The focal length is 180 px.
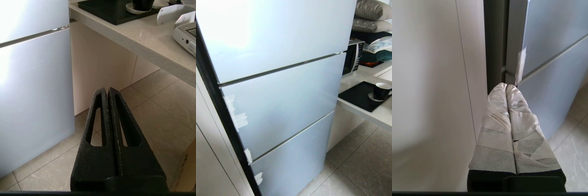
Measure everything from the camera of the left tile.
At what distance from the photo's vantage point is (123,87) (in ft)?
4.89

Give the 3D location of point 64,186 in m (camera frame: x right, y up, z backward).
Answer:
(-0.200, -0.520, -1.025)

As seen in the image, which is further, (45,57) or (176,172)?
(176,172)

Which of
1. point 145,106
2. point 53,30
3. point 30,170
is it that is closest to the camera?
point 53,30

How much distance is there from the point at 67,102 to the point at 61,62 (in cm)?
26.0

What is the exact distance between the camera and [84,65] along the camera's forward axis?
1040 millimetres

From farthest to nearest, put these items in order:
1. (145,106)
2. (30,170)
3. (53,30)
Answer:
(145,106) > (30,170) > (53,30)

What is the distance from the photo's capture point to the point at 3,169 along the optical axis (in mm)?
975

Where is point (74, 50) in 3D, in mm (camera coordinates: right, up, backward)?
(-126, 247, -923)

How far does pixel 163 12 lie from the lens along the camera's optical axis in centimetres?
62.6

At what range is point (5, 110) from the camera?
75.8cm

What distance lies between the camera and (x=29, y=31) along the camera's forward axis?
0.64 m

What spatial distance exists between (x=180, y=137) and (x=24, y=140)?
3.499ft

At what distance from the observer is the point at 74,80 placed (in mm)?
1060

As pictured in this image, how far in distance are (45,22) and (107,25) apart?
0.23 meters

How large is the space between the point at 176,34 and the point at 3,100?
69.0 cm

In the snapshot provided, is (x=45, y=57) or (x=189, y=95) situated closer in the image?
(x=45, y=57)

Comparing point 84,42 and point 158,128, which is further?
point 158,128

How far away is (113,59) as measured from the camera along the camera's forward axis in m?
1.19

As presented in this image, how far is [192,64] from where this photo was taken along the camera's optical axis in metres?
0.49

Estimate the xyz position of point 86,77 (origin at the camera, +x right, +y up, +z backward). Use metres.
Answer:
(-0.075, 0.126, -1.115)

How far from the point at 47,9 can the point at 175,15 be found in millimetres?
483

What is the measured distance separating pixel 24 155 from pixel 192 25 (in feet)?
3.39
